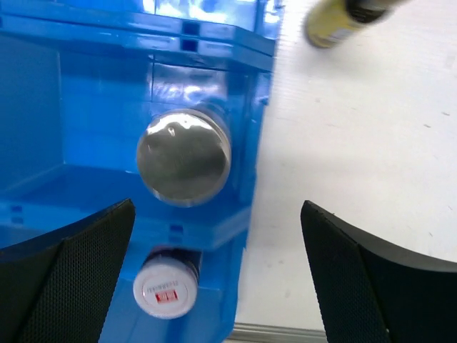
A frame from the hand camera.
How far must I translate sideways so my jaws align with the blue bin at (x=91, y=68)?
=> 0.141 m to the left
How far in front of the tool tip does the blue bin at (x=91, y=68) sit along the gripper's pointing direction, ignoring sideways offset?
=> Roughly 0.191 m
